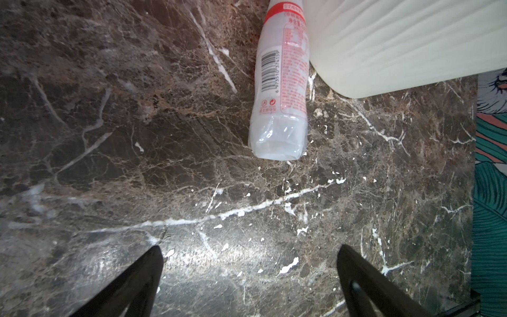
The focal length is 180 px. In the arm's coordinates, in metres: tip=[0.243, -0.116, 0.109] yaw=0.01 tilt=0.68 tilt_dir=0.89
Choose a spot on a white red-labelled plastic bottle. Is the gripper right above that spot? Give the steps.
White red-labelled plastic bottle: at (278, 120)
Going straight down, the gripper lands at: (205, 210)
Offset right in the picture ≈ 0.047 m
Offset up in the picture ≈ 0.079 m
Picture right, in the arm's axes = (cos(yaw), sin(yaw)) = (cos(0.01), sin(0.01)) = (1.000, 0.010)
Picture up, in the arm's axes = (-sin(yaw), cos(yaw)) = (-0.010, 1.000)
Move = offset right × picture right + offset up × picture up = 0.047 × (1.000, 0.010) + 0.079 × (-0.010, 1.000) = (0.046, 0.079) m
Goal = tip + move = (0.243, -0.116) + (0.046, 0.079) = (0.289, -0.037) m
Distance to move = √(0.046² + 0.079²) = 0.091 m
Lined up (within 0.02 m)? 0.091 ≥ 0.02, so no
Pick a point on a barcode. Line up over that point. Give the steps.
Barcode: at (270, 60)
Going straight down, the gripper lands at: (205, 210)
Offset right in the picture ≈ 0.048 m
Offset up in the picture ≈ 0.135 m
Picture right, in the arm's axes = (cos(yaw), sin(yaw)) = (cos(0.01), sin(0.01)) = (1.000, 0.010)
Picture up, in the arm's axes = (-sin(yaw), cos(yaw)) = (-0.010, 1.000)
Move = offset right × picture right + offset up × picture up = 0.048 × (1.000, 0.010) + 0.135 × (-0.010, 1.000) = (0.047, 0.135) m
Goal = tip + move = (0.243, -0.116) + (0.047, 0.135) = (0.290, 0.019) m
Distance to move = √(0.047² + 0.135²) = 0.143 m
Lined up before the move (within 0.02 m)? 0.143 ≥ 0.02, so no
